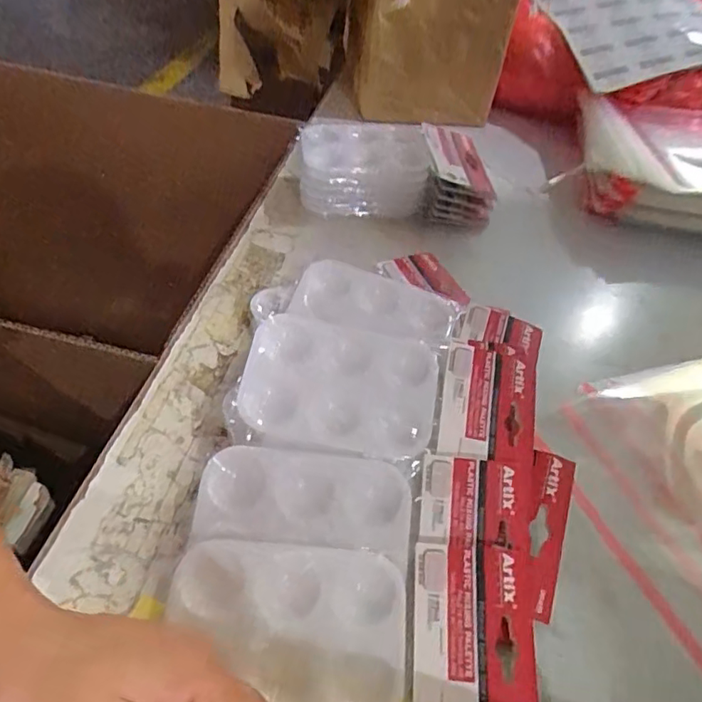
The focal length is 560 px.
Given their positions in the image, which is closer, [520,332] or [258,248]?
[520,332]

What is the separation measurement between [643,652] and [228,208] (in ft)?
2.30

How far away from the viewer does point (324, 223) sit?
56.5cm

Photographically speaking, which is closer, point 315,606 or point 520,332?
point 315,606

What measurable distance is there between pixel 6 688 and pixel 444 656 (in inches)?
7.89

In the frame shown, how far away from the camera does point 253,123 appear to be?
70.6 cm

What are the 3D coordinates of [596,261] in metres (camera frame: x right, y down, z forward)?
(0.283, -0.103, 0.647)

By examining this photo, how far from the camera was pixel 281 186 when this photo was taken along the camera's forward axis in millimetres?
629

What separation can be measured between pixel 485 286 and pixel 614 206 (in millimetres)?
159

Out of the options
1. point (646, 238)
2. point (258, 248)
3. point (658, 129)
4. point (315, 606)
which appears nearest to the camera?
point (315, 606)

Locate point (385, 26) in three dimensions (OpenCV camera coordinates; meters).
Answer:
(0.043, -0.405, 0.703)

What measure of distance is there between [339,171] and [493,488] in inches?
12.92

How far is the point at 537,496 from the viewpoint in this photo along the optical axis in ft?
1.14

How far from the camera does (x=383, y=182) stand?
1.735ft

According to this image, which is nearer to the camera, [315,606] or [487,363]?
[315,606]

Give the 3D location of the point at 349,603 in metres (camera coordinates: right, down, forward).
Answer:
(-0.001, 0.134, 0.299)

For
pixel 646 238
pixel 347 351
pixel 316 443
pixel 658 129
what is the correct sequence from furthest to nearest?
pixel 658 129
pixel 646 238
pixel 347 351
pixel 316 443

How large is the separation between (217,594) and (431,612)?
0.12 metres

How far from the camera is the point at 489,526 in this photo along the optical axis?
1.084 ft

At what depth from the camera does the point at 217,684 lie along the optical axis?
0.21 m

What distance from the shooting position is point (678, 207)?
57.5 cm

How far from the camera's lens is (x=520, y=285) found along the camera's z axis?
2.089 feet

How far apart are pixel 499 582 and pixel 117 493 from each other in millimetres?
235
